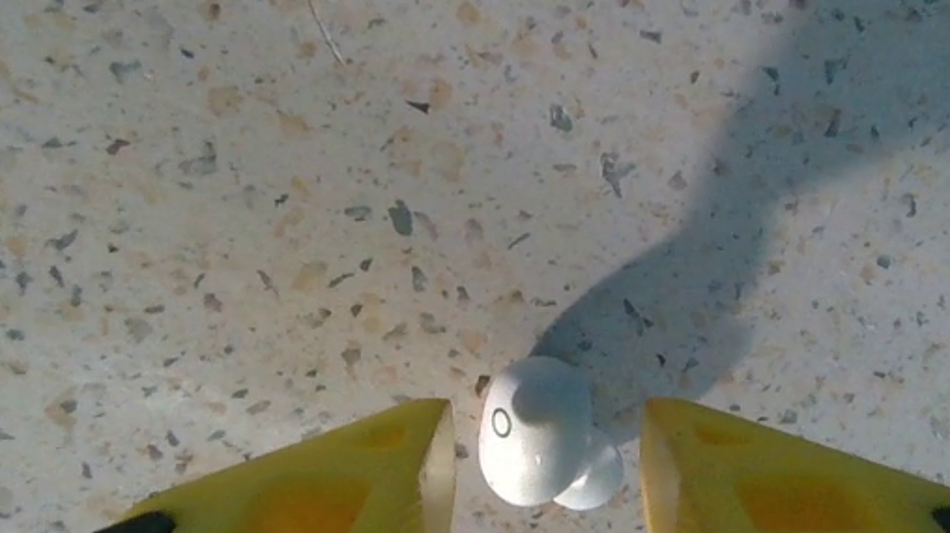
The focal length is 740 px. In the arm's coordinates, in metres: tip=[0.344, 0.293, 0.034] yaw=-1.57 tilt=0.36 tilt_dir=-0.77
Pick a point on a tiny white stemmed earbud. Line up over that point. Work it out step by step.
Tiny white stemmed earbud: at (532, 440)
Spot straight below the gripper: (533, 405)
Gap right in the picture ≈ -0.001 m
Gap up in the picture ≈ -0.004 m
Picture right, in the arm's axes = (cos(yaw), sin(yaw)) = (cos(-1.57), sin(-1.57)) = (0.001, -1.000)
Picture up, in the arm's axes = (-sin(yaw), cos(yaw)) = (1.000, 0.001)
Move = gap right · picture right + gap up · picture up = -0.001 · (0.001, -1.000) + (-0.004) · (1.000, 0.001) = (-0.004, 0.001) m
New position = tip + move = (0.344, 0.293) + (-0.004, 0.001) = (0.340, 0.294) m
Length of the move = √((-0.004)² + 0.001²) = 0.004 m
Lined up before the move (within 0.02 m)? 0.004 < 0.02, so yes
